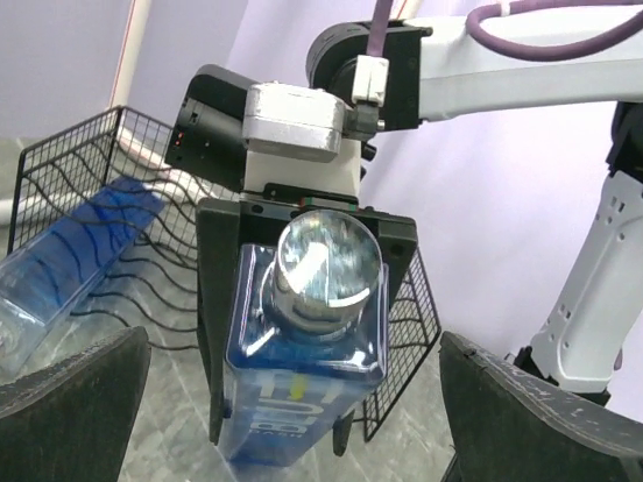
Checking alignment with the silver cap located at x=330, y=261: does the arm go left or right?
From what I can see, right.
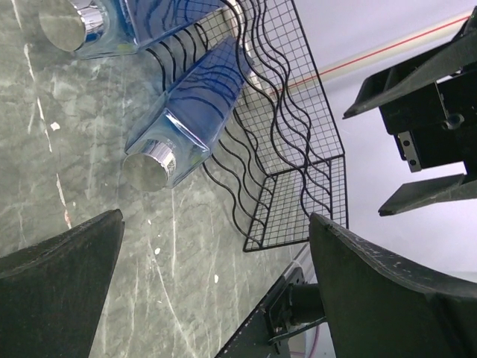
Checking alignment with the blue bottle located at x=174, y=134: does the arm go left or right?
From what I can see, left.
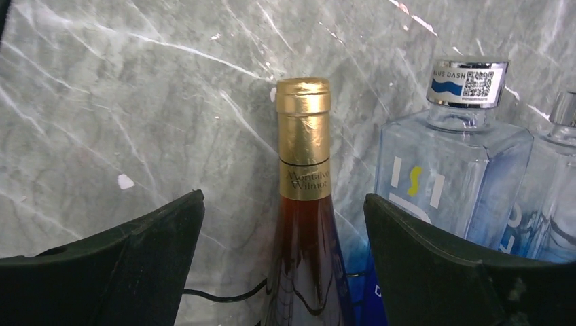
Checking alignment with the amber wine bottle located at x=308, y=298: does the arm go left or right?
From what I can see, right.
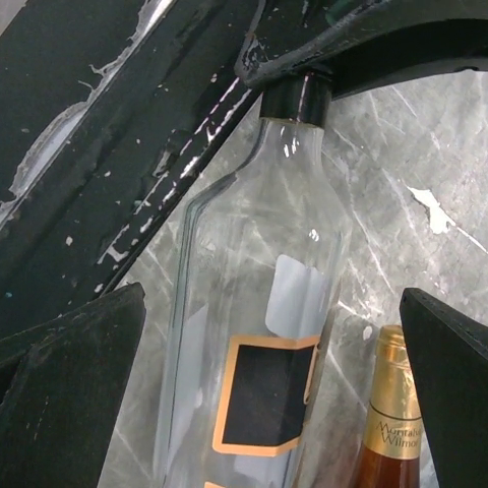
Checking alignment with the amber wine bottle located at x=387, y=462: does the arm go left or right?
From what I can see, right.
